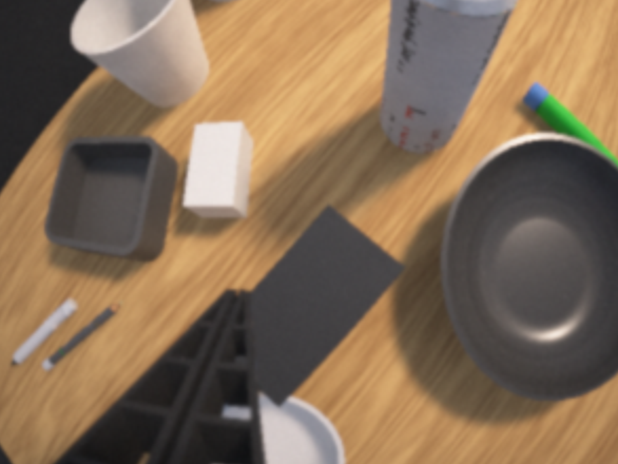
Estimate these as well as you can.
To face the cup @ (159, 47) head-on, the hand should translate 0.07m to the left and 0.10m up.
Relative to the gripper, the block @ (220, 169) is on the left.
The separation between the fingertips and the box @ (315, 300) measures 0.03m.
